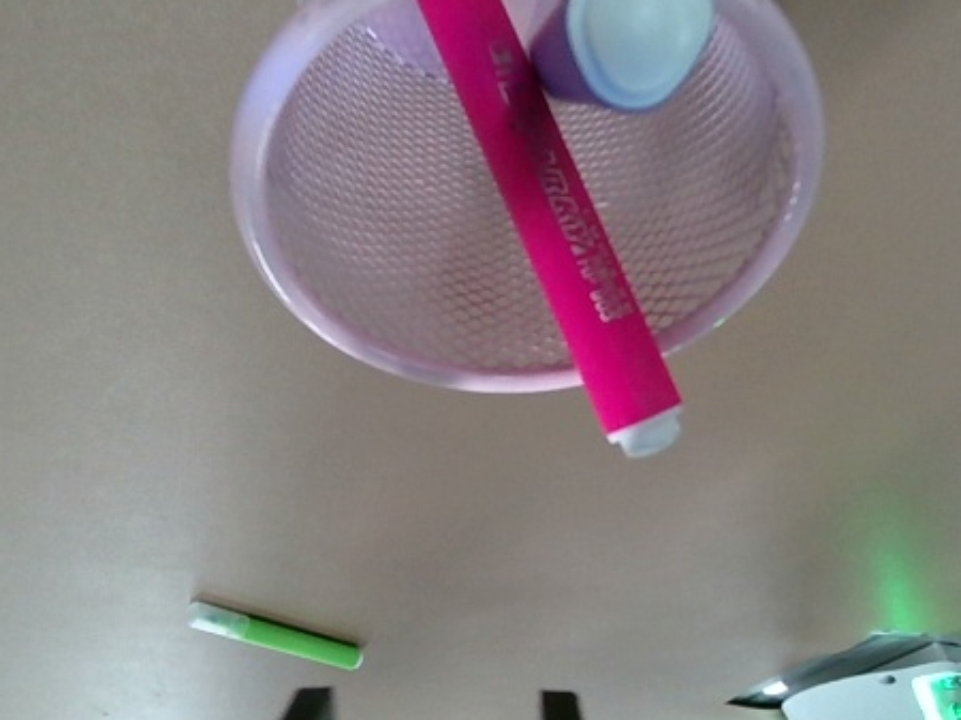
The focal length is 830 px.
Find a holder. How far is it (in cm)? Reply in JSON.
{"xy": [368, 180], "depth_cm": 15.1}
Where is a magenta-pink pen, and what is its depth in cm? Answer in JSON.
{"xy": [556, 212], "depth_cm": 13.1}
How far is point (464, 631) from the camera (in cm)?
56.1
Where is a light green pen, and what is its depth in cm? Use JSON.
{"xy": [280, 635], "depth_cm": 53.2}
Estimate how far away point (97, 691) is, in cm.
64.1
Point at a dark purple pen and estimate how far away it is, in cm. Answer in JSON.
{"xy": [631, 33], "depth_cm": 10.8}
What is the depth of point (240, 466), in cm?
37.0
